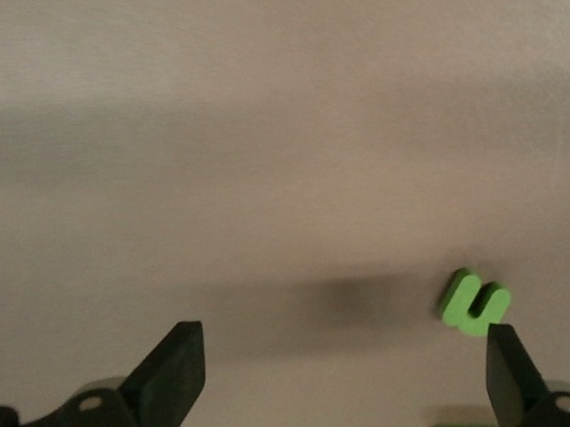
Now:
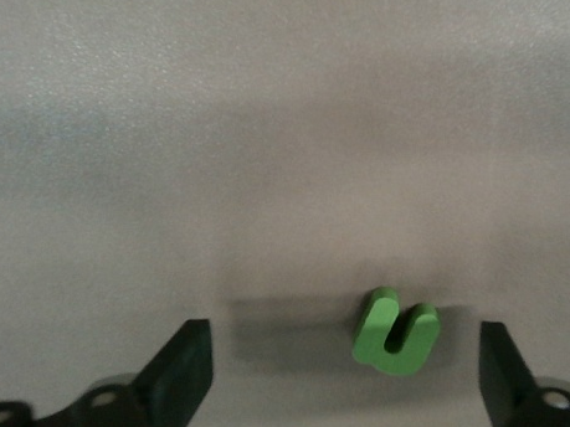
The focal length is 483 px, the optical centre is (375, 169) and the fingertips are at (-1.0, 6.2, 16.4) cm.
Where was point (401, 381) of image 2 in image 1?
[479, 340]
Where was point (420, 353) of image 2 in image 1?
[494, 319]
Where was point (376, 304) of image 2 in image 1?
[463, 280]
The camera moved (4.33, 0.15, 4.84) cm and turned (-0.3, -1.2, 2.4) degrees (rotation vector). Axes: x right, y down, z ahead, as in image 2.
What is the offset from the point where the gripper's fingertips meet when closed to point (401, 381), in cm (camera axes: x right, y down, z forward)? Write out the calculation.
Same point in image 1: (479, 340)
Lens distortion: small
With the camera's turn undone = (479, 340) rotated by (0.3, 1.2, -2.4) degrees = (496, 333)
Disparity in x = 496 - 401 = 95 px
Pixels from centre = 496 - 375 = 121 px
Depth = (focal length * move right - pixels from centre * move ahead) / disparity = (483 * 4.33 - 121 * 4.84) / 95 = (2091.39 - 585.64) / 95 = 1505.75 / 95 = 15.8 cm
Right of the camera = (x - centre x) * depth / focal length = (401 - 375) * 15.8 / 483 = 0.9 cm
Down from the camera = (y - centre y) * depth / focal length = (381 - 169) * 15.8 / 483 = 6.9 cm
Offset = (right, down, depth) - fingertips = (0.9, 6.9, 15.8) - (-1.0, 6.2, 16.4) = (1.9, 0.7, -0.6) cm
Would closing now pinch that exact spot? yes
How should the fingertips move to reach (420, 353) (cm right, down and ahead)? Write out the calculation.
Same point in image 1: (494, 319)
Lens distortion: small
With the camera's turn undone = (494, 319) rotated by (0.3, 1.2, -2.4) degrees = (511, 312)
Disparity in x = 511 - 420 = 91 px
Pixels from centre = 511 - 375 = 136 px
Depth = (focal length * move right - pixels from centre * move ahead) / disparity = (483 * 4.33 - 136 * 4.84) / 91 = (2091.39 - 658.24) / 91 = 1433.15 / 91 = 15.7 cm
Right of the camera = (x - centre x) * depth / focal length = (420 - 375) * 15.7 / 483 = 1.5 cm
Down from the camera = (y - centre y) * depth / focal length = (353 - 169) * 15.7 / 483 = 6.0 cm
Offset = (right, down, depth) - fingertips = (1.5, 6.0, 15.7) - (-1.0, 6.2, 16.4) = (2.5, -0.2, -0.7) cm
Would closing now pinch that exact spot? maybe
